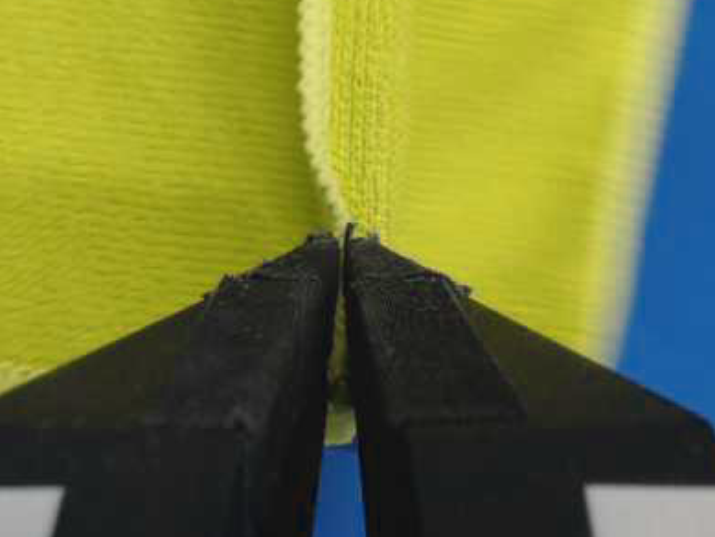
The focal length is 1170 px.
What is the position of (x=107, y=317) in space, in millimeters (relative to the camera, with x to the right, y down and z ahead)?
(-37, 7, 171)

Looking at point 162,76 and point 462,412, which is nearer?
point 462,412

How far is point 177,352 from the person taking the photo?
0.315 feet

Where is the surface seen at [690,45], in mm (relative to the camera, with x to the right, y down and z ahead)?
(56, -37, 196)

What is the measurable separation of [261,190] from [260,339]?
7.7 cm

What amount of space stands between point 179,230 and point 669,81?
8.5cm

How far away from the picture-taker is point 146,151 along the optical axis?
6.83 inches

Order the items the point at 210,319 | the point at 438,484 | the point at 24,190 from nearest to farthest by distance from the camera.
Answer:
the point at 438,484, the point at 210,319, the point at 24,190

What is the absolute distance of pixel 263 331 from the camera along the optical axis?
0.104 metres

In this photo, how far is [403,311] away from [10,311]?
7.8 centimetres

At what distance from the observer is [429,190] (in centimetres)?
18.2

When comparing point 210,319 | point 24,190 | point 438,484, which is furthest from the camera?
point 24,190

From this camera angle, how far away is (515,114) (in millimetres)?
185

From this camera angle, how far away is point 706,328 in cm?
19.2

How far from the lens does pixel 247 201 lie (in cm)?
17.5

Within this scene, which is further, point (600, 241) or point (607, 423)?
point (600, 241)

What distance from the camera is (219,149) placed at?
0.175 metres

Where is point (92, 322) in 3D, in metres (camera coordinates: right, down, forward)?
(-0.039, 0.008, 0.171)

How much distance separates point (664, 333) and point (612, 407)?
0.114 meters

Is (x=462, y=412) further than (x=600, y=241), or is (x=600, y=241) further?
(x=600, y=241)

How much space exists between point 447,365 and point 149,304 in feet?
0.282

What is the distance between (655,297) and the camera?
0.191 meters

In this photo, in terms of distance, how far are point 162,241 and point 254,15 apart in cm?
3.7
